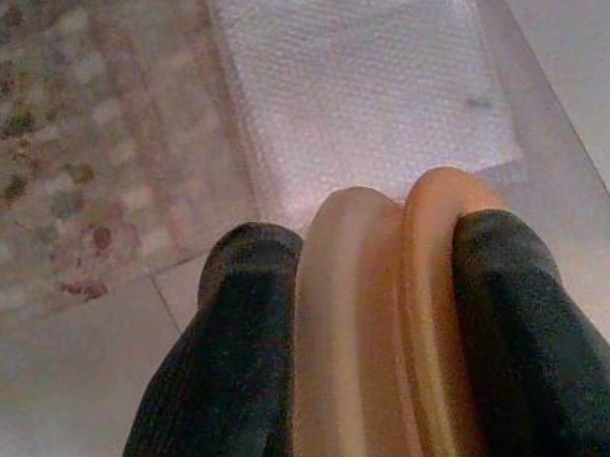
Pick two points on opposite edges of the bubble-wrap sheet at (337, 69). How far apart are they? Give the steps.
True size ≈ 28.0 cm
Edges: (239, 99), (482, 25)
Apparent size = √((482 - 239)² + (99 - 25)²) = 254 px
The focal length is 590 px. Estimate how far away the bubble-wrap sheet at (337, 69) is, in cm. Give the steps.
Depth = focal length · true size / apparent size = 590 · 28.0 / 254 = 65.0 cm
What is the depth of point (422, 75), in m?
0.65
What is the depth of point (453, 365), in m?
0.07
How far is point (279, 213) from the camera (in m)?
0.65
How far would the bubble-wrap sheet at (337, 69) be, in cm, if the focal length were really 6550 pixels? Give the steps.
Depth = focal length · true size / apparent size = 6550 · 28.0 / 254 = 722.0 cm
